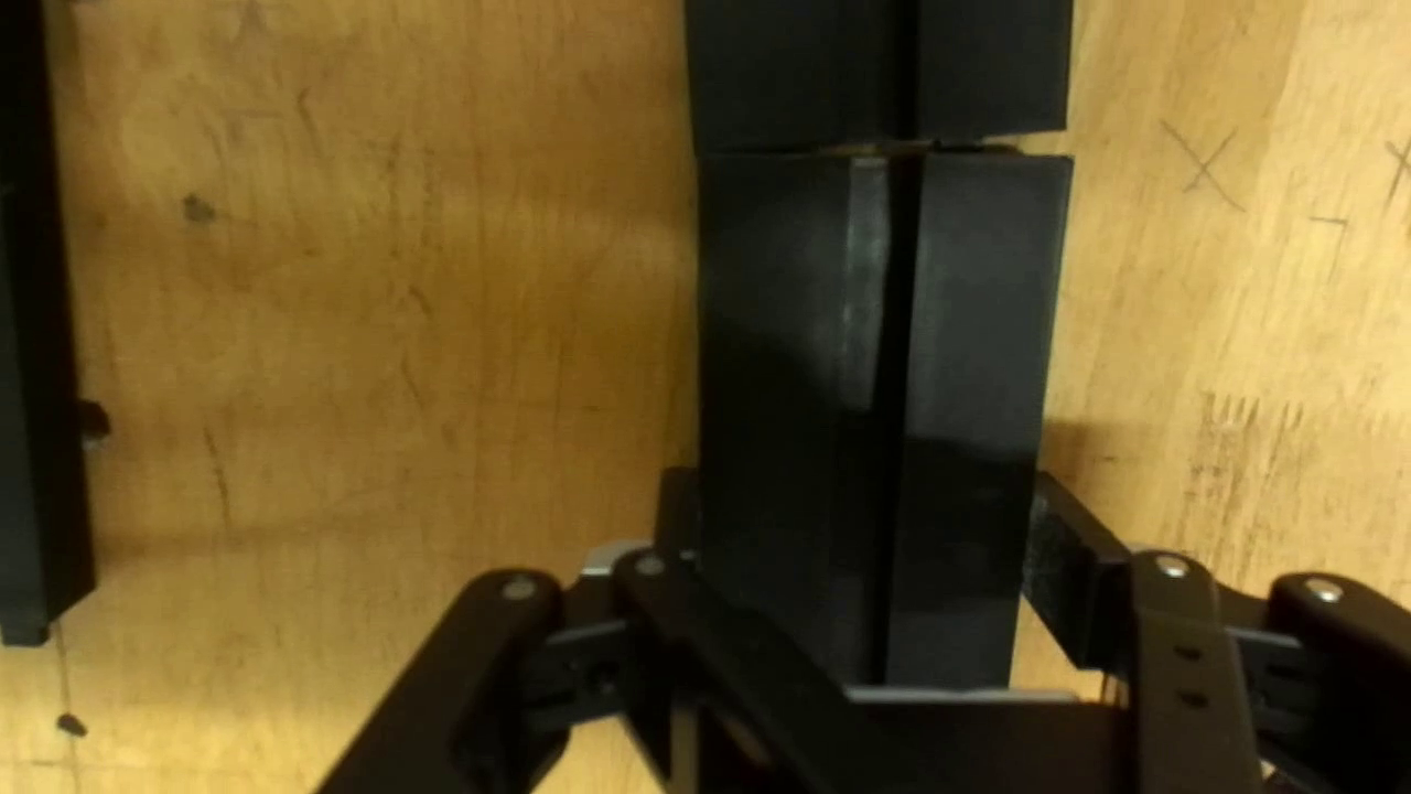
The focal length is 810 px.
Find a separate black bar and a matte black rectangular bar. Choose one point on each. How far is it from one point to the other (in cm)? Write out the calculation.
Separate black bar: pixel (992, 194), depth ≈ 13.4 cm
Matte black rectangular bar: pixel (800, 409), depth ≈ 14.2 cm
Difference across the image ≈ 4.7 cm
Depth difference = 14.2 - 13.4 = 0.8 cm
Straight-line distance = √(difference across the image² + depth difference²) = √(4.7² + 0.8²) = 4.8 cm
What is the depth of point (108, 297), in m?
0.151
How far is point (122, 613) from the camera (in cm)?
16.9
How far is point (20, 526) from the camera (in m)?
0.148
